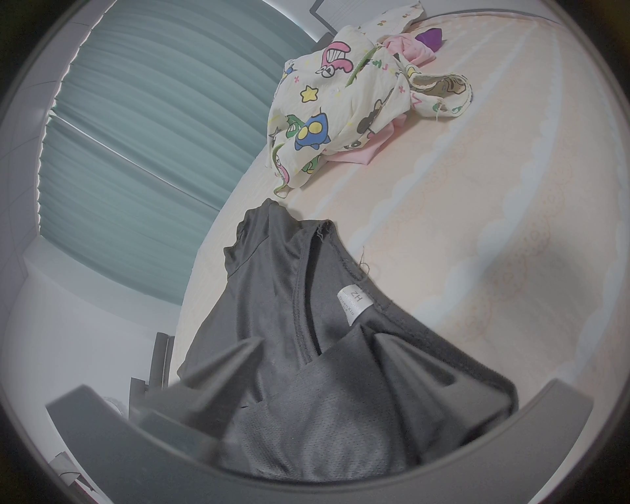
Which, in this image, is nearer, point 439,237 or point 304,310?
point 439,237

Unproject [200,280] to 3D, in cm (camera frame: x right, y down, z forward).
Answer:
(-46.1, 11.3, 60.3)

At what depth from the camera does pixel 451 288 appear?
0.248 feet

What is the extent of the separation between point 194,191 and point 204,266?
1.08 metres

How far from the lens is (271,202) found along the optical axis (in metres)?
0.25

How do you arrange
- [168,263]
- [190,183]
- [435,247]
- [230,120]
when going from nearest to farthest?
[435,247], [230,120], [190,183], [168,263]

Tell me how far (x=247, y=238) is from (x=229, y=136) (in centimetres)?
135.0

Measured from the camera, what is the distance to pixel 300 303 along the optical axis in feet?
0.46

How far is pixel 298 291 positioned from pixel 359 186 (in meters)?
0.12

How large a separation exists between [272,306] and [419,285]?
140 millimetres

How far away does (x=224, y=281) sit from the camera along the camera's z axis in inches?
13.58

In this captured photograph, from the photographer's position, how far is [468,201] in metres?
0.08

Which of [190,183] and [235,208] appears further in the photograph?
[190,183]

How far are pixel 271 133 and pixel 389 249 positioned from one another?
0.22 m

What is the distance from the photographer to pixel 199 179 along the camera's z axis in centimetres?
124.1

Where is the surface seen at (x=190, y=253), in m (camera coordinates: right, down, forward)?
(-1.388, 0.016, 1.645)

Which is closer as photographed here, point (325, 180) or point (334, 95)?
point (334, 95)

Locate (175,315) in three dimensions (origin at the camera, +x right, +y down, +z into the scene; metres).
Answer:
(-1.938, 0.878, 1.859)

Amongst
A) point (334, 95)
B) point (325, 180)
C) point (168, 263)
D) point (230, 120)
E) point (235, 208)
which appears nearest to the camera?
point (334, 95)

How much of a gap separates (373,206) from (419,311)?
3.59 inches

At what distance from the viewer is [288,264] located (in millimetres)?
174

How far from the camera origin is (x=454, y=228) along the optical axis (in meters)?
0.09

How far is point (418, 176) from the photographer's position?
0.381 ft
